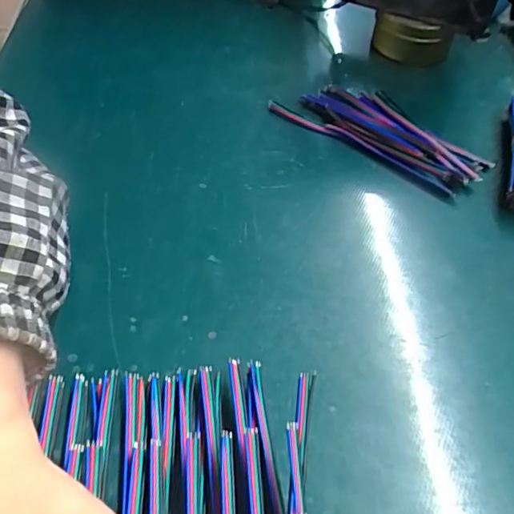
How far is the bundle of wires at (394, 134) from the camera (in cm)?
33.0
